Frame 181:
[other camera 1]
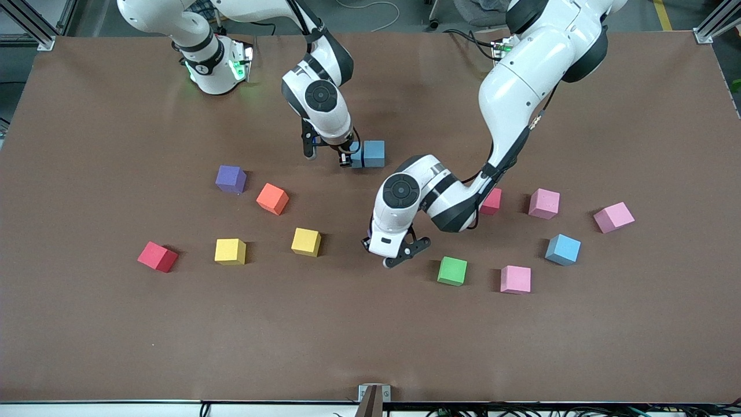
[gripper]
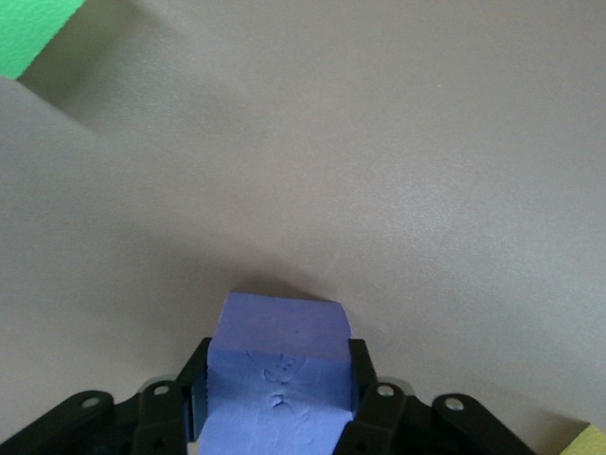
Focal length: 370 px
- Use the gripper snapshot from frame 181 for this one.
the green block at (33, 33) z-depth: 5.9 in.
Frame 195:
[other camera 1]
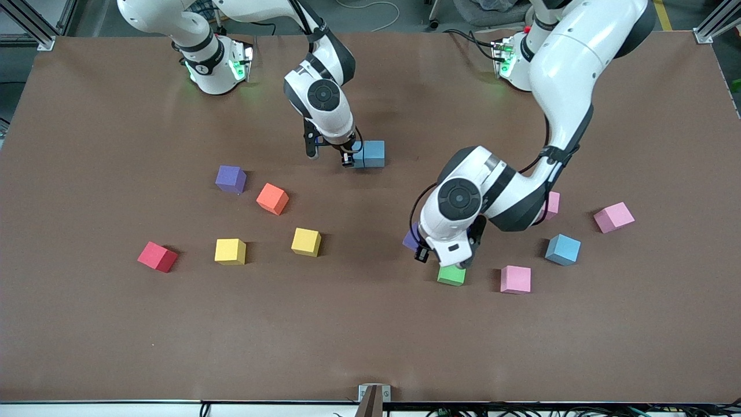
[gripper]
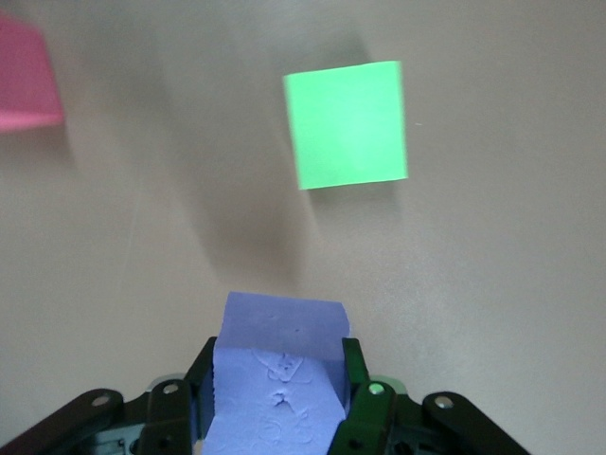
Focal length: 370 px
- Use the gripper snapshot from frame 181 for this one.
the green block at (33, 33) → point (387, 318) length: 8.1 in.
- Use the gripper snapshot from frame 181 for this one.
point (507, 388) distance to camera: 8.1 in.
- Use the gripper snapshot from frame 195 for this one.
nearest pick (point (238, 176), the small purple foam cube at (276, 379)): The small purple foam cube at (276, 379).
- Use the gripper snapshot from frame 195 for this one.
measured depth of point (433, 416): 4.0 in.
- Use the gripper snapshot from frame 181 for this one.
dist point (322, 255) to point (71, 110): 5.3 in.
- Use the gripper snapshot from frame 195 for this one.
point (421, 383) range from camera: 11.6 in.
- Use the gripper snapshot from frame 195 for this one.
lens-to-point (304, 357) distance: 5.5 in.
